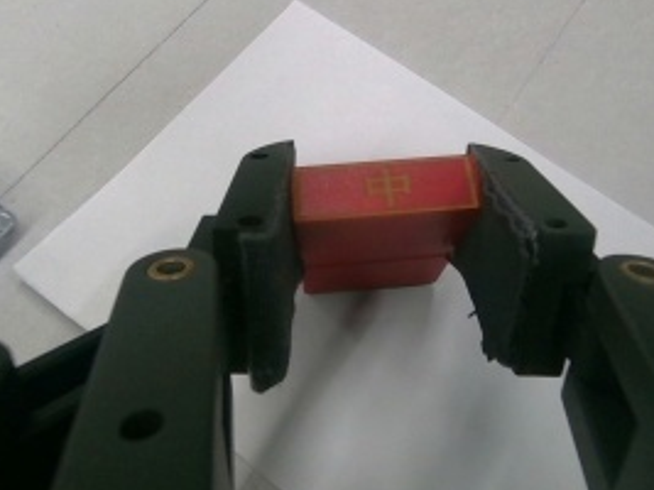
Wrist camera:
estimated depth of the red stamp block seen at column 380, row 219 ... 9.8 centimeters
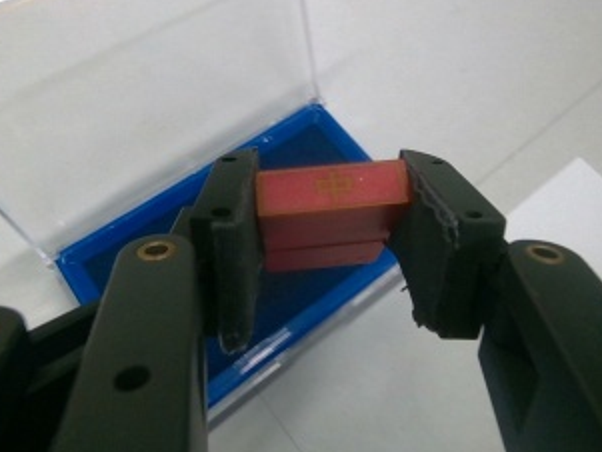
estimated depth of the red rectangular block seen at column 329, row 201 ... 10.1 centimeters
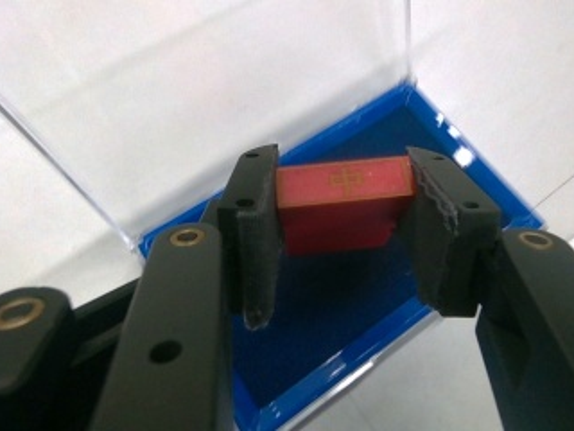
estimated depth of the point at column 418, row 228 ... 9.7 centimeters
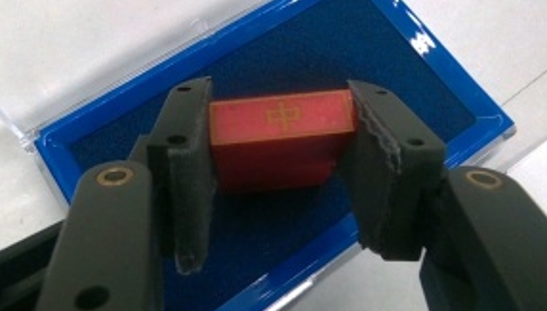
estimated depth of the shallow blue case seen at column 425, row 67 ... 14.6 centimeters
